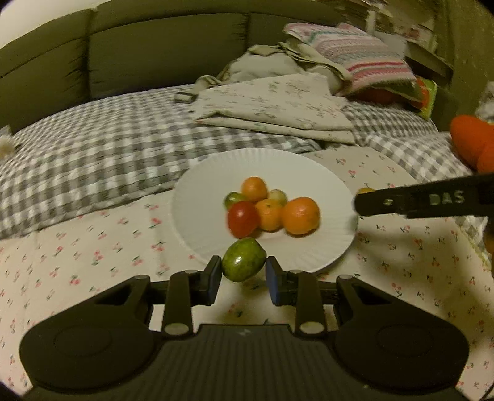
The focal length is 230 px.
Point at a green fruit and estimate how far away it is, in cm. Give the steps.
Location: (244, 258)
Edges: (224, 275), (260, 245)
Size in pixels = √((260 - 224)² + (275 - 245)²) = 47 px
Actual size ≈ 3.0 cm
Distance from the camera = focal length × actual size / size in pixels = 230 × 3.0 / 47 = 14.7 cm
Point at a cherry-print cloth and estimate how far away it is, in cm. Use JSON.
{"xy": [424, 262], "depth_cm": 22.2}
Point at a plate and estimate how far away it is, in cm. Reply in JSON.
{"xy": [198, 210], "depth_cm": 25.7}
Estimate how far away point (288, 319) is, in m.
0.19
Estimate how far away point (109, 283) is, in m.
0.21
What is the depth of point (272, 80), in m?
0.48
